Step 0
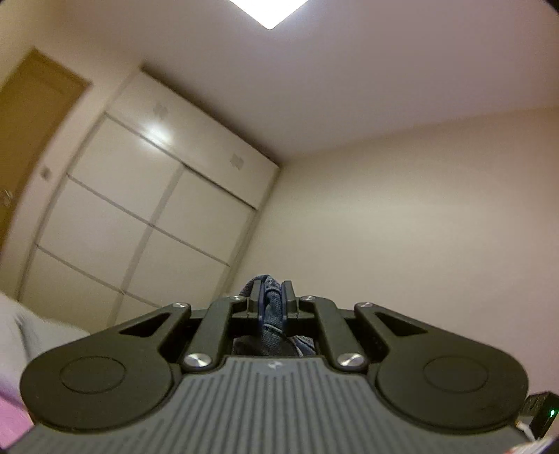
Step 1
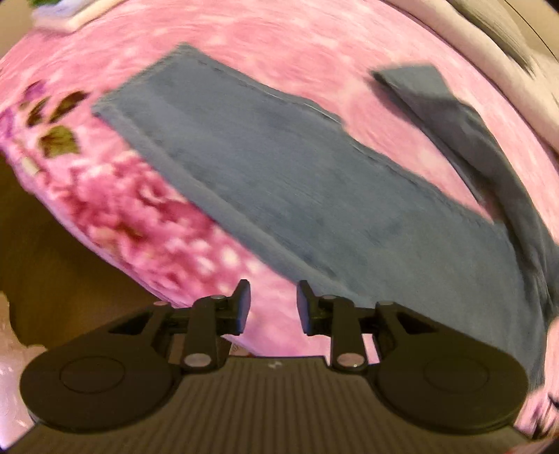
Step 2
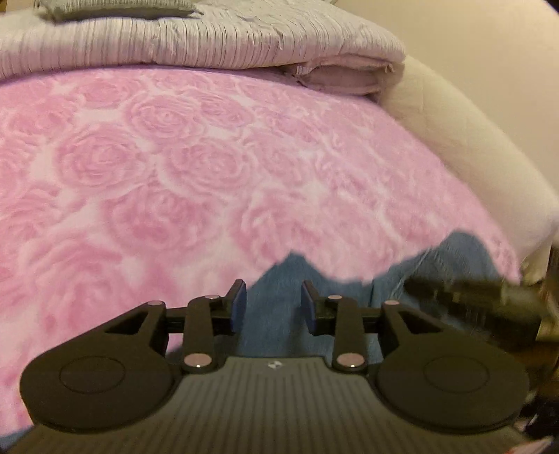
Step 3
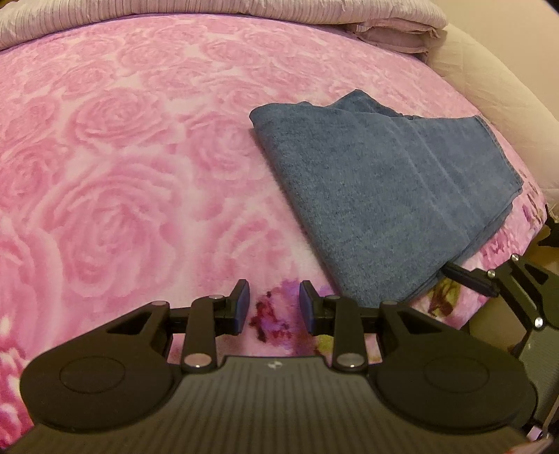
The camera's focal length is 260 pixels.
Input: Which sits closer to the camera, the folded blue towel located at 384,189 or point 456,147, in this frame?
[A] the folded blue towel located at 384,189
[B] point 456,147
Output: A
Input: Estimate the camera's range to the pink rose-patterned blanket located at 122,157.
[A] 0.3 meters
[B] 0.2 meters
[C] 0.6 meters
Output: B
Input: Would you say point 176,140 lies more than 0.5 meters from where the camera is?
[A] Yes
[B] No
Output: B
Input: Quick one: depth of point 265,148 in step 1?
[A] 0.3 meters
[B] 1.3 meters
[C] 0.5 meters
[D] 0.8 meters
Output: A
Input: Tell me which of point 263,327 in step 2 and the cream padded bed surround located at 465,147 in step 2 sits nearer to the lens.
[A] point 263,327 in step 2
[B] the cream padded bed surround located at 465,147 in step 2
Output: A
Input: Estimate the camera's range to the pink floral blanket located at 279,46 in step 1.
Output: 0.3 meters
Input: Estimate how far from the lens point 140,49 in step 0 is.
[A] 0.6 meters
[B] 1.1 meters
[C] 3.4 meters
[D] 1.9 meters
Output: D
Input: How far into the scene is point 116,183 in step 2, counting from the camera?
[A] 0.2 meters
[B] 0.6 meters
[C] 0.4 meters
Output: A
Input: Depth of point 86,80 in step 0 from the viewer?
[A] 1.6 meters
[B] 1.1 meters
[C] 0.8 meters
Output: A
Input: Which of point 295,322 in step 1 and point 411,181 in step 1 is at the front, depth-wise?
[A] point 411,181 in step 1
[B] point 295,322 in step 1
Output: B
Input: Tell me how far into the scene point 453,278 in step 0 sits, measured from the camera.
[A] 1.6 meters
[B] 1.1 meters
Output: B
